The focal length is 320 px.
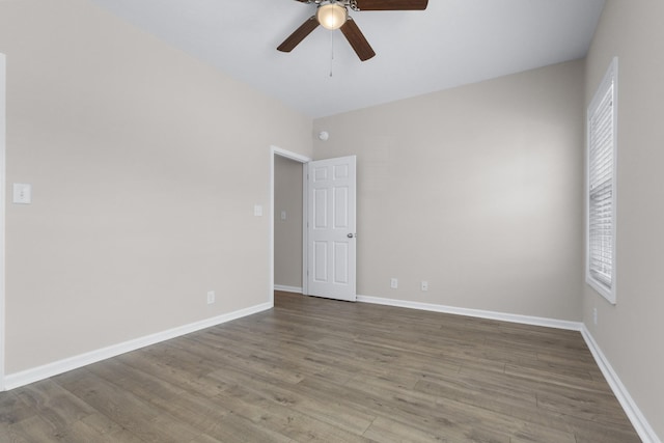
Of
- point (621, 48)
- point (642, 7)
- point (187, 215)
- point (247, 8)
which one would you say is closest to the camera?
point (642, 7)

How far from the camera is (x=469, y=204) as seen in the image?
389 centimetres

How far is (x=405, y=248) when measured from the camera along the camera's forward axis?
14.2 feet

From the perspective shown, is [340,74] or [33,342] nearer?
[33,342]

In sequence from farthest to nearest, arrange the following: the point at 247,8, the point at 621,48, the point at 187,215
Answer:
the point at 187,215 > the point at 247,8 > the point at 621,48

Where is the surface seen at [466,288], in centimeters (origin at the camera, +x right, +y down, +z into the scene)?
(162, 81, 390)

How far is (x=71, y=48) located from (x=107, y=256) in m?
1.59

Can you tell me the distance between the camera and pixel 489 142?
3787 millimetres

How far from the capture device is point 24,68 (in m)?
2.19

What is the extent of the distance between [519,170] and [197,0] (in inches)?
138

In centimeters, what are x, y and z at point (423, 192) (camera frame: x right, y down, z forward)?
(119, -38, 420)

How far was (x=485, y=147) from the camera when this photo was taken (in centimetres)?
381

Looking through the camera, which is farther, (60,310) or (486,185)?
(486,185)

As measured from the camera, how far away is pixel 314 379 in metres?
2.24

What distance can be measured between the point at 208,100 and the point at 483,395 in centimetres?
360

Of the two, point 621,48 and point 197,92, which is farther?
point 197,92

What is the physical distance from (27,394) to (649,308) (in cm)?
355

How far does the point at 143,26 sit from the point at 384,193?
3.18 metres

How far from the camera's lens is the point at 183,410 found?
186 centimetres

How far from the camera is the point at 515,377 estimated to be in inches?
90.0

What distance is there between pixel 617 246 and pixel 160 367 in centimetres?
329

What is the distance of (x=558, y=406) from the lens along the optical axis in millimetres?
1915

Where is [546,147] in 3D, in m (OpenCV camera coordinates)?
(2.29, -0.79, 3.47)
